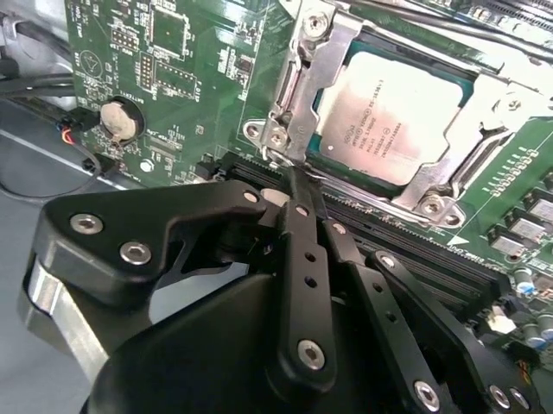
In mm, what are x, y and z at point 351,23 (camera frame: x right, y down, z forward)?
(25, -59, 111)

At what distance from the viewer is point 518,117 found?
11.2 centimetres

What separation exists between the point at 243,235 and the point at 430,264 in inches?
3.85

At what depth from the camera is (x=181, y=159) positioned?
0.178 metres

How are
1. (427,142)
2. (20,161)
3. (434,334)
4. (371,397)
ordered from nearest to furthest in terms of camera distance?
(371,397)
(434,334)
(427,142)
(20,161)

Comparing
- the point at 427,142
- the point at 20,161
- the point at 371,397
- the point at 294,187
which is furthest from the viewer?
the point at 20,161

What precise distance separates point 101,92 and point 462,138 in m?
0.164

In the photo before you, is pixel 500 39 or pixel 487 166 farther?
pixel 487 166

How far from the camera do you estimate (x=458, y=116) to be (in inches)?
4.54

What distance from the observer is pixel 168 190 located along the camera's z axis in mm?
97

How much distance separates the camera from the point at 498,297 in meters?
0.146

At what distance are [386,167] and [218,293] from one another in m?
0.087

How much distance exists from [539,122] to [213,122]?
0.127 m

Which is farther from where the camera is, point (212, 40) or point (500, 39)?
point (212, 40)

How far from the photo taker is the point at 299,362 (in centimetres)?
6.2

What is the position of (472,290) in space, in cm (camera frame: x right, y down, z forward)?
(9.3, 4.0, 16.0)

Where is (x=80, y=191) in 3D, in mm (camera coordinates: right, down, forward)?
(-102, -7, 178)

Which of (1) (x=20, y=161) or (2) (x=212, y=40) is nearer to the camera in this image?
(2) (x=212, y=40)

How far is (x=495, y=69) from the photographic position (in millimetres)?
109

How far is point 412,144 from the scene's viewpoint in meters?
0.126

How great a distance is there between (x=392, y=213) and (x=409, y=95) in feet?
0.185

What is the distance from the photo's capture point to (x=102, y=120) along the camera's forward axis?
6.77 inches
